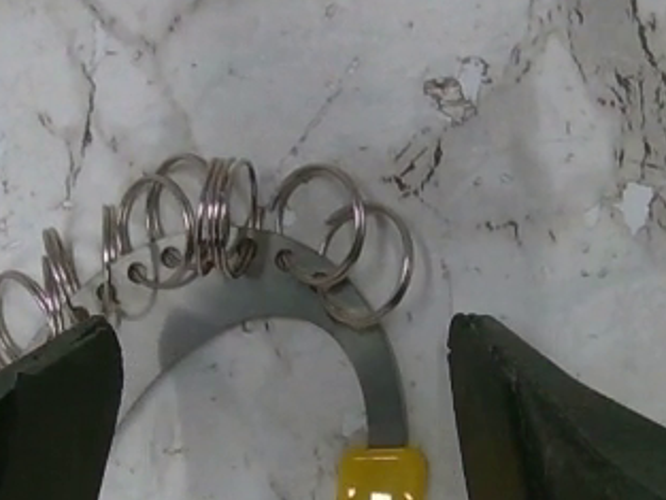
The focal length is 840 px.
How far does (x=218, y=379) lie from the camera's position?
17.3 cm

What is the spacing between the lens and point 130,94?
0.553 feet

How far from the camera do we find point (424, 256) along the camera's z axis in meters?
0.16

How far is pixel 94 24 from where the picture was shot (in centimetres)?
16.8

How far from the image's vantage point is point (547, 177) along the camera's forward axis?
155 millimetres

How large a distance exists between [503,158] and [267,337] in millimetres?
59

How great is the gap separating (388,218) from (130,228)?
0.05 m

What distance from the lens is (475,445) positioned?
5.33 inches

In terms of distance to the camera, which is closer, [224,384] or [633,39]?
[633,39]

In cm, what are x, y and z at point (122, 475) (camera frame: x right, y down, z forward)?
(-4.5, 4.8, 18.0)

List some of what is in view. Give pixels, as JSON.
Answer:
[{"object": "keyring", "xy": [220, 220]}]

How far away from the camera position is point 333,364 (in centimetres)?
16.8

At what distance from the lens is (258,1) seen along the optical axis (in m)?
0.16

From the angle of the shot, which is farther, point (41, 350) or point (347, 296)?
point (347, 296)

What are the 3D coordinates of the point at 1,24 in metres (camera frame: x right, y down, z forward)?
(-0.069, -0.047, 0.172)

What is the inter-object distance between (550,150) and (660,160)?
0.02m

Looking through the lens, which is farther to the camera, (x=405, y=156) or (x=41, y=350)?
(x=405, y=156)
